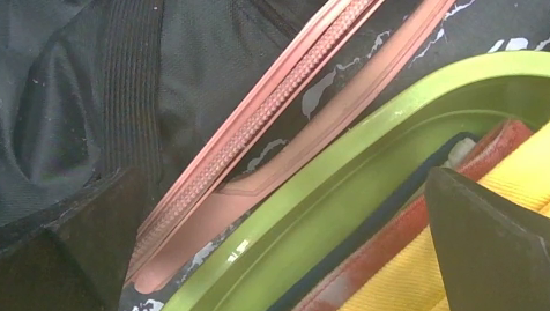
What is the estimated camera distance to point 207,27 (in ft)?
0.70

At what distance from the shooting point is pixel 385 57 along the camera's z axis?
0.608 feet

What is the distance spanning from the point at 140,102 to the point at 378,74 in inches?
3.86

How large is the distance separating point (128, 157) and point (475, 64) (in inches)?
5.22

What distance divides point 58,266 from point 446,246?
0.300ft

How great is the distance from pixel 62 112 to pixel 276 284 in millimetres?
134

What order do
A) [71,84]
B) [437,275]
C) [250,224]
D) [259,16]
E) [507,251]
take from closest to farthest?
[507,251], [437,275], [250,224], [259,16], [71,84]

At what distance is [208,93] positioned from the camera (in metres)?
0.21

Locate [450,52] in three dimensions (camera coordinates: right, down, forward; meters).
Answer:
(0.085, -0.050, 0.238)

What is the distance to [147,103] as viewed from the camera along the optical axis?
0.688 feet

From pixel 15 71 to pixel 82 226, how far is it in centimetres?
17.6

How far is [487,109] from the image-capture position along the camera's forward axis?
8.62 inches

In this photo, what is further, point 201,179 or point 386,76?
point 386,76

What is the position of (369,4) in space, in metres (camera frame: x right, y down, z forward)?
(0.029, -0.046, 0.149)

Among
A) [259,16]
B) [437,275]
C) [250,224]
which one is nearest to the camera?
[437,275]

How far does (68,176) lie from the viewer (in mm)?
251

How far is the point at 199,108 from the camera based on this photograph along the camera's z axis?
0.704 ft

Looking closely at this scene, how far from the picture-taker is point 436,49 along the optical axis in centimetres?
23.8

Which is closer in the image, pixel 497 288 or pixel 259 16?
pixel 497 288

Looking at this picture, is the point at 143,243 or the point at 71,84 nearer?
the point at 143,243

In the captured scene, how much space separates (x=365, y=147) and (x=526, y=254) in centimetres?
8.9

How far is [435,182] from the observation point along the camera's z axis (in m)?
0.14

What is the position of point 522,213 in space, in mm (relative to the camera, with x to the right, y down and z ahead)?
(51, 12, 102)
